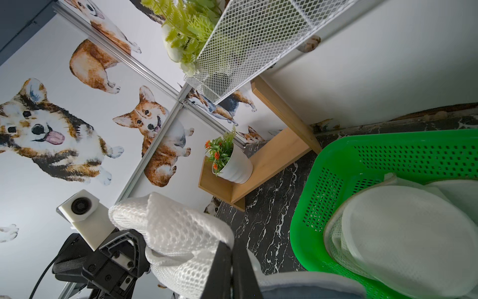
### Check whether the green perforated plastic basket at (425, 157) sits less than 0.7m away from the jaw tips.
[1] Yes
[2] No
[1]

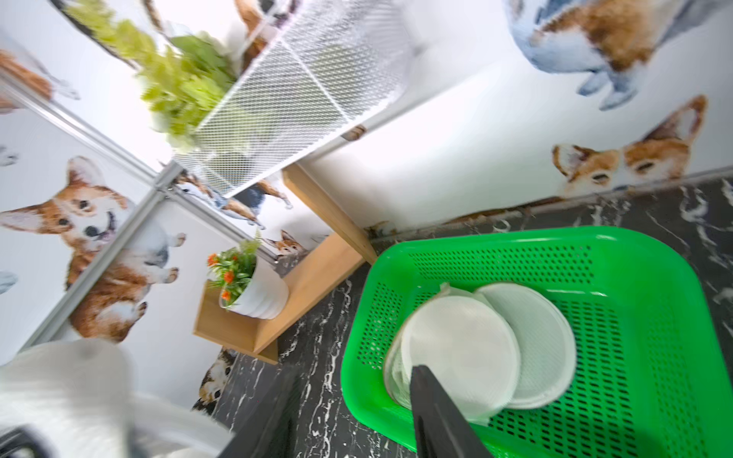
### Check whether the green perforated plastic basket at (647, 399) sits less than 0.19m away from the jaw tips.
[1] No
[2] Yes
[1]

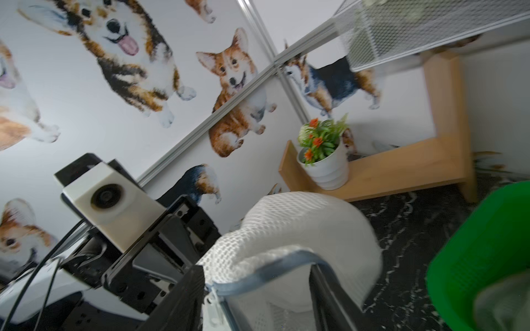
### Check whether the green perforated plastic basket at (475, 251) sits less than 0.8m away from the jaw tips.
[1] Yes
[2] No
[1]

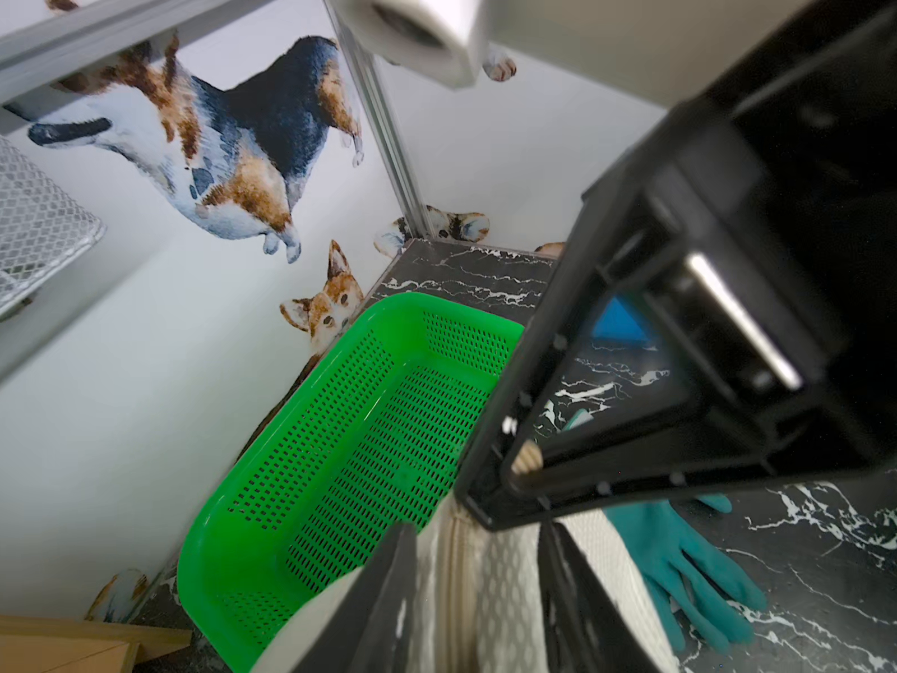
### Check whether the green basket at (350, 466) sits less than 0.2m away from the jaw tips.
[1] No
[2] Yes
[1]

